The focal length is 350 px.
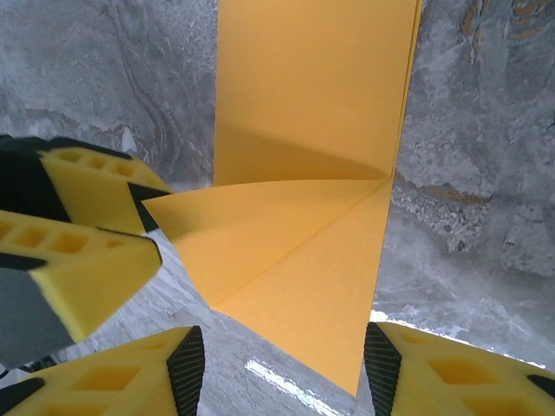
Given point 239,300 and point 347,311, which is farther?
point 239,300

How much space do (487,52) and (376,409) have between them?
101mm

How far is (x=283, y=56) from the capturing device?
144 mm

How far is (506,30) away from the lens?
0.093 meters

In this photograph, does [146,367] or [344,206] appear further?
[344,206]

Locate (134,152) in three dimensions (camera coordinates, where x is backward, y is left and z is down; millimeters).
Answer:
(-242, 100, -39)

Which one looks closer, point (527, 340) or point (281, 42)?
point (527, 340)

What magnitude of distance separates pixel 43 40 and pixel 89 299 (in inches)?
12.76

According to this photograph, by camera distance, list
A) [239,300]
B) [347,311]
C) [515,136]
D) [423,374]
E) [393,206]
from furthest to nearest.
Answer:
[239,300] → [347,311] → [393,206] → [515,136] → [423,374]

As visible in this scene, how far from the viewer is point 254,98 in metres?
0.159

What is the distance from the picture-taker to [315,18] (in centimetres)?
13.1

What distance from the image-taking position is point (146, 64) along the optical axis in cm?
21.6

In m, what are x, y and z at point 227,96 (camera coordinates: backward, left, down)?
(-0.170, 0.025, -0.055)

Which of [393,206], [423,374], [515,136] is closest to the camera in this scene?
[423,374]

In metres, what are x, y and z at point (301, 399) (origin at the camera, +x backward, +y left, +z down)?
(-0.168, -0.012, 0.095)

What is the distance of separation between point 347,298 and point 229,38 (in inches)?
5.15

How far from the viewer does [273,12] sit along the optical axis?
0.144 meters

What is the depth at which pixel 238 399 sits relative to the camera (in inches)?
8.07

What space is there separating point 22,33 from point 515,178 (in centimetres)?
46.8

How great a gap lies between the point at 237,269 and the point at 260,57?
0.328 ft

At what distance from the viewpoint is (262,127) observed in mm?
158

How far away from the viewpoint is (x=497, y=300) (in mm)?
104

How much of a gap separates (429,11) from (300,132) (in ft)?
0.201
